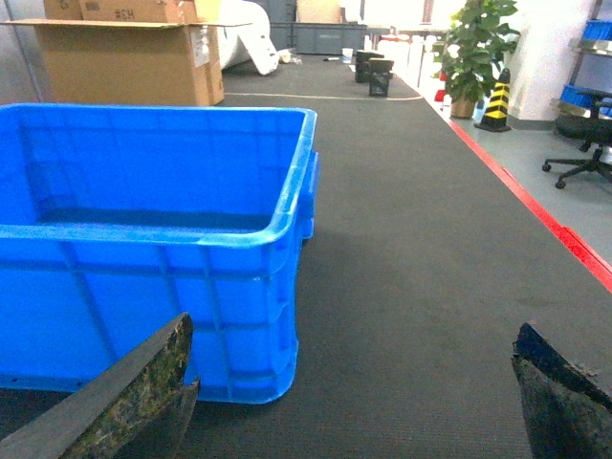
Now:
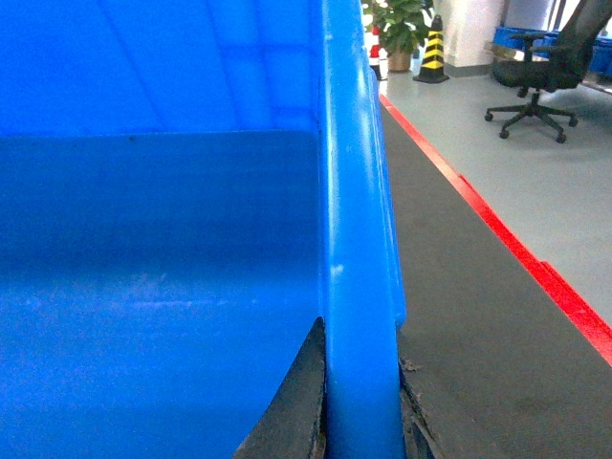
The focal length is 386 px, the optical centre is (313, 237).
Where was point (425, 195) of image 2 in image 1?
[467, 177]
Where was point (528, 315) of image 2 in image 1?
[543, 254]
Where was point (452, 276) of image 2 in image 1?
[481, 225]
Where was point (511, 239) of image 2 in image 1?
[539, 211]
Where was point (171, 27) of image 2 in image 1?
out of view
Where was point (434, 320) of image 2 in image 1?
[460, 247]
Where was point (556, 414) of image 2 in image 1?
[552, 309]
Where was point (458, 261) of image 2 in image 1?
[488, 218]
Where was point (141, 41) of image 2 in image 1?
out of view
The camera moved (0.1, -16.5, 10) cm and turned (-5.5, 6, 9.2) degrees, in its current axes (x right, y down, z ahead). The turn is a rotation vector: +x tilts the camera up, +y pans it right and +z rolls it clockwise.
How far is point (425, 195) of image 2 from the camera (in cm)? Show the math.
Match in image 1: (467, 177)
Lens distortion: small
Without the rotation = (467, 177) rotated by (5.5, -6, -9.2) degrees = (411, 121)
Shift in y = 121 - 195 = -74 px
Pixels from centre = 121 - 237 = -116 px
Depth = (focal length * move down - pixels from centre * move ahead) / shift = (386 * (-16.5) - (-116) * 10) / (-74) = (-6369 - (-1160)) / (-74) = -5209 / (-74) = 70.4 cm
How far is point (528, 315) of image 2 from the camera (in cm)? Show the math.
Match in image 1: (543, 254)
Lens distortion: small
Without the rotation = (543, 254) rotated by (5.5, -6, -9.2) degrees = (489, 185)
Shift in y = 185 - 315 = -130 px
Pixels from centre = 185 - 237 = -52 px
Depth = (focal length * move down - pixels from centre * move ahead) / shift = (386 * (-16.5) - (-52) * 10) / (-130) = (-6369 - (-520)) / (-130) = -5849 / (-130) = 45.0 cm
